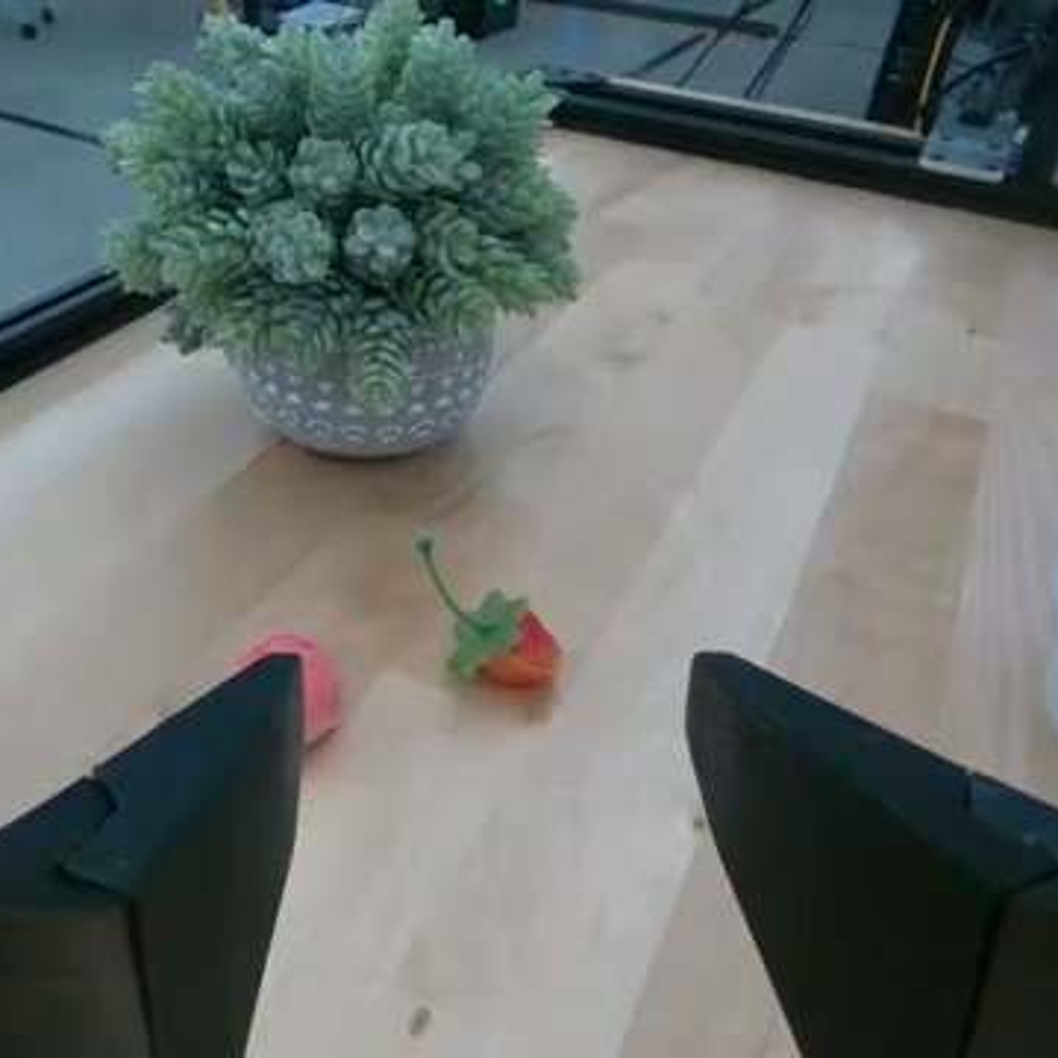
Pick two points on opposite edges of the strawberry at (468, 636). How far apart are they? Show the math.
Physical size ≈ 2.4 cm
Edge pixels: (449, 666), (497, 593)
Size in the image = √((497 − 449)² + (666 − 593)²) = 87 px
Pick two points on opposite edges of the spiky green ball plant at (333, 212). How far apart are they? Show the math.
Physical size ≈ 14.1 cm
Edge pixels: (110, 235), (560, 189)
Size in the image = √((560 − 110)² + (235 − 189)²) = 452 px
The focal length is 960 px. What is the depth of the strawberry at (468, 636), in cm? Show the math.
Depth = focal length × physical size / size in the image = 960 × 2.4 / 87 = 26.5 cm
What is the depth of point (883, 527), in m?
0.328
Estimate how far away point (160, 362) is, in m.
0.398
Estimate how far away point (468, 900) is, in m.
0.213
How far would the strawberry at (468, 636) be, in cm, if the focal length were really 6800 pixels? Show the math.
Depth = focal length × physical size / size in the image = 6800 × 2.4 / 87 = 187.6 cm
